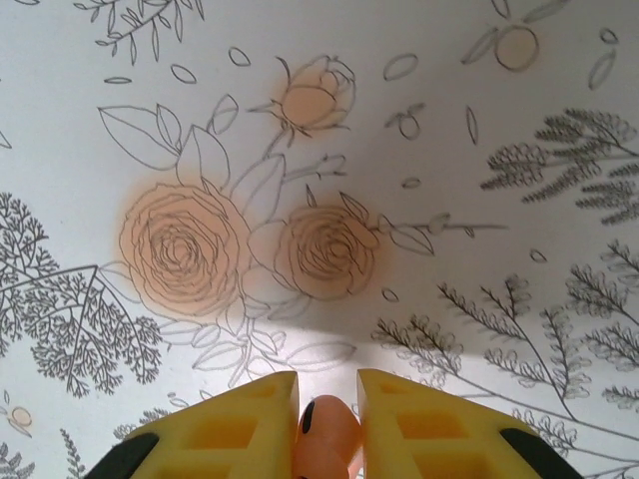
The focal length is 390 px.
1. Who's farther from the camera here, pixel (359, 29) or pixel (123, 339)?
pixel (123, 339)
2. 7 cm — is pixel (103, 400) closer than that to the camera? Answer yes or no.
no
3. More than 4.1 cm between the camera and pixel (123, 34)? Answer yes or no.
yes
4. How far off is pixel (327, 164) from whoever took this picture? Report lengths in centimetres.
9.9 cm
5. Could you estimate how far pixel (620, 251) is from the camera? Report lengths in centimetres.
9.2 cm
